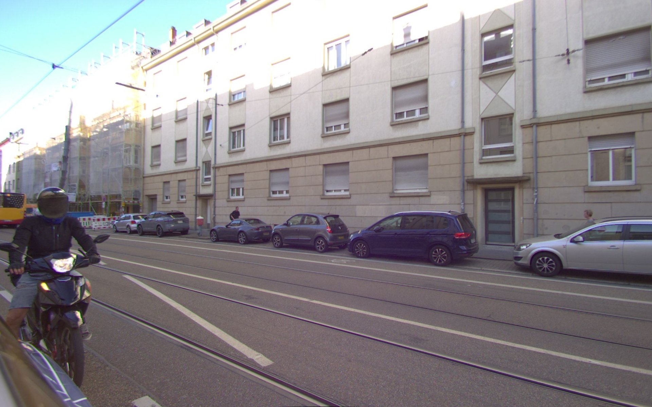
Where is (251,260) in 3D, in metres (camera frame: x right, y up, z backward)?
(-2.18, -1.79, -10.71)

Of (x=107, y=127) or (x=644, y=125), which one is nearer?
(x=644, y=125)

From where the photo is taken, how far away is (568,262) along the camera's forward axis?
27.5 ft

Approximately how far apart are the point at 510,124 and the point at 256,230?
12536 millimetres

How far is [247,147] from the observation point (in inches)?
874

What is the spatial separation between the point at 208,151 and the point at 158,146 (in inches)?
303

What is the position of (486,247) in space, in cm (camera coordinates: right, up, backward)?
(638, -168, -1305)

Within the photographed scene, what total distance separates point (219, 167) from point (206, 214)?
4015 millimetres

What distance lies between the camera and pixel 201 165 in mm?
25466

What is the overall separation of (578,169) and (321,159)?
36.5 feet

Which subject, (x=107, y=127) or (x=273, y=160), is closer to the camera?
(x=273, y=160)

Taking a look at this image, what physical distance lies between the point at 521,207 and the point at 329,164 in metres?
9.07

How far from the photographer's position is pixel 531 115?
12307 millimetres

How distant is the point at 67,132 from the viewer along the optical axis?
38.4 meters

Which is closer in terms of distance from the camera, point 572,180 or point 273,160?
point 572,180

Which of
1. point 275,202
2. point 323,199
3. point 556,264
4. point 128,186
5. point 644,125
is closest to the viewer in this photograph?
point 556,264

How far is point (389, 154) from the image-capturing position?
15.8 meters

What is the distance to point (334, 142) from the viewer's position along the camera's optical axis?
17726 mm

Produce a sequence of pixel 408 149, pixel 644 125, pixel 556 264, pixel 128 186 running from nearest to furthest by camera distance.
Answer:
1. pixel 556 264
2. pixel 644 125
3. pixel 408 149
4. pixel 128 186

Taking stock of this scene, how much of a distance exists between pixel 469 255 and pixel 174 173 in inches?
962

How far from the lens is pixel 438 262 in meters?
10.3

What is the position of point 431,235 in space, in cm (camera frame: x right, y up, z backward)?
(338, -99, -1040)

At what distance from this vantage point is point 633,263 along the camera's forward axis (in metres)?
7.68
